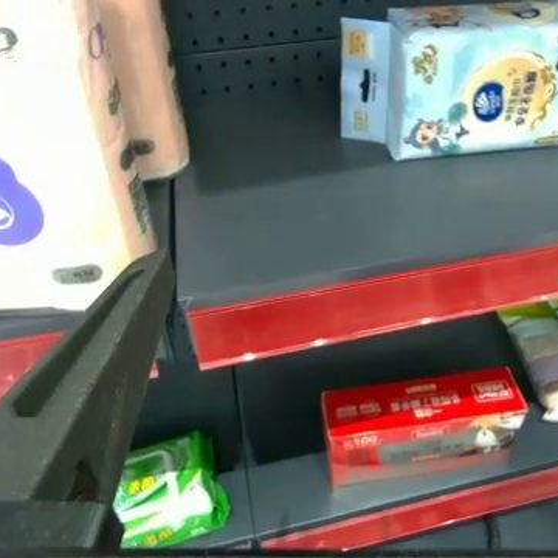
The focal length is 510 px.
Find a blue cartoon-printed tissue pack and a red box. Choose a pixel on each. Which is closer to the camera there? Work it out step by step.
Blue cartoon-printed tissue pack: pixel (504, 70), depth ≈ 39.5 cm
Red box: pixel (427, 422), depth ≈ 58.9 cm
Compare the depths: 39.5 < 58.9
Closer: blue cartoon-printed tissue pack
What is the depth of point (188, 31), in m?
0.498
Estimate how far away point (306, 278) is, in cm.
33.8
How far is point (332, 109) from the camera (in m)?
0.524
